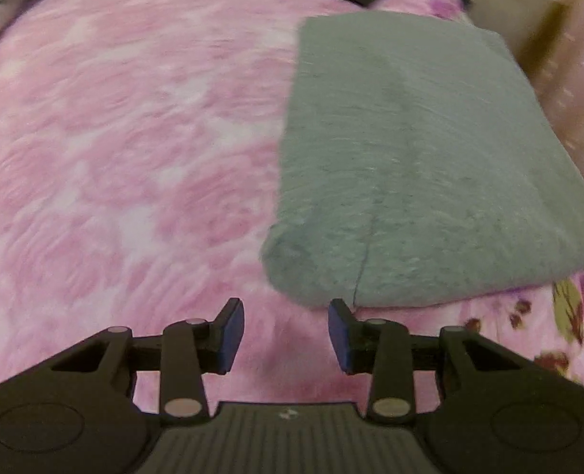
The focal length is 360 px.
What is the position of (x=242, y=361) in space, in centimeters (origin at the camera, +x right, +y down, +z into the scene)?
(-3.2, 8.0, 22.4)

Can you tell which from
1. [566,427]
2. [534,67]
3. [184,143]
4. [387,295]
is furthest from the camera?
[534,67]

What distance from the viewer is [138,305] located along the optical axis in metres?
0.241

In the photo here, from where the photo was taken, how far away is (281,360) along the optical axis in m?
0.224

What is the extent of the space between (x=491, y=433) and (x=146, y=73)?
16.28 inches

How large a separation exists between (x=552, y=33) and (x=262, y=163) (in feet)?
3.089

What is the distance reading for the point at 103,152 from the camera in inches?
11.83

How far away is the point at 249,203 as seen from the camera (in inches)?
11.02

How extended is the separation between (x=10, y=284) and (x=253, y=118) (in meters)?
0.264

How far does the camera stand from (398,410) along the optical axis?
6.3 cm

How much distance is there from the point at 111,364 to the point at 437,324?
0.689 feet

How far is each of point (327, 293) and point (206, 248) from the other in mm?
103

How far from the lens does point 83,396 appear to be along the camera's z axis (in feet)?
0.201

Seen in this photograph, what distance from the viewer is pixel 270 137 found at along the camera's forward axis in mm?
309

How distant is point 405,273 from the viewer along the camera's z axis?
0.670ft

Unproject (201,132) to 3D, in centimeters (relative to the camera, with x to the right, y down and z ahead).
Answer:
(-8.0, -9.2, 31.0)

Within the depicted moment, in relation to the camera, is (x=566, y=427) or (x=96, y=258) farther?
(x=96, y=258)

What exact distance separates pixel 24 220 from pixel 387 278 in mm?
308

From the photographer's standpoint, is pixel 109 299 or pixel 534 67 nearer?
pixel 109 299

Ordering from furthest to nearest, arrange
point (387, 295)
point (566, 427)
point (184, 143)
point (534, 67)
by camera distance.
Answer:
point (534, 67) → point (184, 143) → point (387, 295) → point (566, 427)

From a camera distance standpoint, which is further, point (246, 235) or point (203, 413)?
point (246, 235)

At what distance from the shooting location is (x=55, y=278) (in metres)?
0.248

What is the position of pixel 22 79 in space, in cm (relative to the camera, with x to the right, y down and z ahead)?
(-36.2, -21.0, 35.6)
